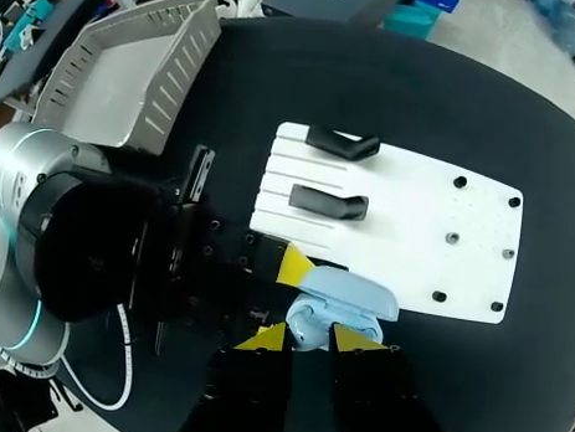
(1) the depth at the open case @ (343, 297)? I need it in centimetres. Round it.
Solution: 11 centimetres.
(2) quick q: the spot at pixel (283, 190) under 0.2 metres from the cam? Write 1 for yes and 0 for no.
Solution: 0
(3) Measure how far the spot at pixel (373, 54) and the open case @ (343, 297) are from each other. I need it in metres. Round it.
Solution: 0.31 metres.
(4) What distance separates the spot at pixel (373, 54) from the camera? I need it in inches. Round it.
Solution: 11 inches.
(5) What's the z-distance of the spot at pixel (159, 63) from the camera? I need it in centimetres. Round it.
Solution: 22 centimetres.
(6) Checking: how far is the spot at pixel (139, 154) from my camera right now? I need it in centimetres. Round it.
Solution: 31 centimetres.
